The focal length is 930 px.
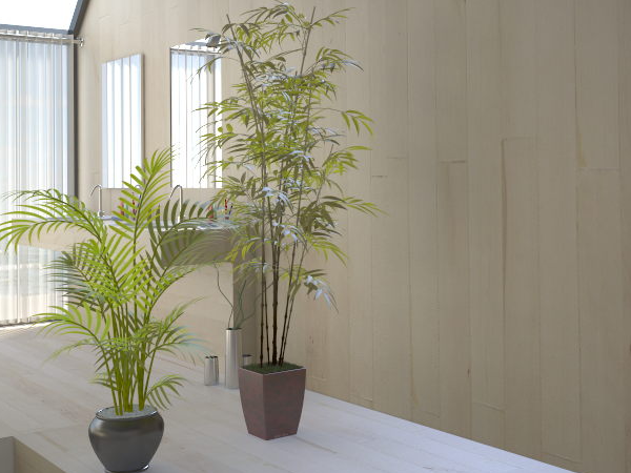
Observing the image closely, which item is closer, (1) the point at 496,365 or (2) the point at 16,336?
(1) the point at 496,365

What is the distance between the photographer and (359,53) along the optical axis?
4.16 metres

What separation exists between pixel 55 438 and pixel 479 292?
1.79 metres

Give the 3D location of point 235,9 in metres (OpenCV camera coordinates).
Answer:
(-0.44, -1.24, 5.08)

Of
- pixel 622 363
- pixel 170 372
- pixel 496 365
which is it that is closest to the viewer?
pixel 622 363

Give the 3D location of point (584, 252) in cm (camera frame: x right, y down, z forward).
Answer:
(92, 6, 315)

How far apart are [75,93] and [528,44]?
15.0 feet

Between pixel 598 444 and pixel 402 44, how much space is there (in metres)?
1.80

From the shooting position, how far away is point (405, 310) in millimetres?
3973

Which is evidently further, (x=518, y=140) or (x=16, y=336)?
(x=16, y=336)

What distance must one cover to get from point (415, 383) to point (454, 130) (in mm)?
1078

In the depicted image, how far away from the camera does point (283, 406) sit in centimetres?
377

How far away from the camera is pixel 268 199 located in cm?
376

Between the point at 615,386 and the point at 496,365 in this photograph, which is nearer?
the point at 615,386

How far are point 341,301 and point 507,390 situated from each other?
1092 mm

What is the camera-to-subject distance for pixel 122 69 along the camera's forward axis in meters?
6.31

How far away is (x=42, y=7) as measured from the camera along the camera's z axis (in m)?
16.4

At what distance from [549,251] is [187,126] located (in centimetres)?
291

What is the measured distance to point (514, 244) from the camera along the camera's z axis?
135 inches

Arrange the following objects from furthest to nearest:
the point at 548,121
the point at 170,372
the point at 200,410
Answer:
the point at 170,372 → the point at 200,410 → the point at 548,121

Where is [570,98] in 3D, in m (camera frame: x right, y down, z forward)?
(0.89, -0.48, 3.16)

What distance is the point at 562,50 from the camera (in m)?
3.17

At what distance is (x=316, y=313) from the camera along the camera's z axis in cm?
454
